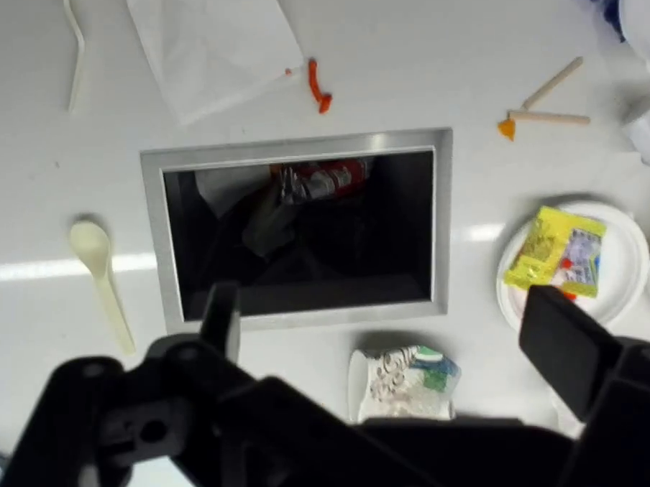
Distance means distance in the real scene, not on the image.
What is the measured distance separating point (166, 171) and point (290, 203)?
4.77 inches

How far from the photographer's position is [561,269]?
52.2 cm

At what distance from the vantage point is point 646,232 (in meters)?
0.560

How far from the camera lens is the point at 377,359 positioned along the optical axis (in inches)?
20.31

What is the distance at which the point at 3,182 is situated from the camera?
18.21 inches

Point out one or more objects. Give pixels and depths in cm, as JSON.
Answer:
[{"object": "thin whitish cloth", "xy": [219, 49], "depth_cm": 45.2}, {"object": "pale spoon", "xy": [99, 269], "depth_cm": 49.2}, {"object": "pale fork-like utensil", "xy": [78, 54], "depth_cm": 43.8}]

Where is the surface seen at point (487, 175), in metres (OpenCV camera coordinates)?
(0.153, -0.065, 0.518)

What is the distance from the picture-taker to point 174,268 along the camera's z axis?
0.506 metres

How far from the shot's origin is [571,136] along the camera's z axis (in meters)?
0.517

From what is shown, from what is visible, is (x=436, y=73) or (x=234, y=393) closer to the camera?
(x=234, y=393)

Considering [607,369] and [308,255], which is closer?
[607,369]

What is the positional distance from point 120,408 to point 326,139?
1.344ft

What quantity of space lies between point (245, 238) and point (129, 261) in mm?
115

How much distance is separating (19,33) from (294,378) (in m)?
0.418

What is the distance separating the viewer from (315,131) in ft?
1.590

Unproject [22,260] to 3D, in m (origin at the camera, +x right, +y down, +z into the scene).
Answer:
(-0.292, 0.016, 0.487)

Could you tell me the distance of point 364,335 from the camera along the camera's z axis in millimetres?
559

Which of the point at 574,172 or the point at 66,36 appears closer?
the point at 66,36
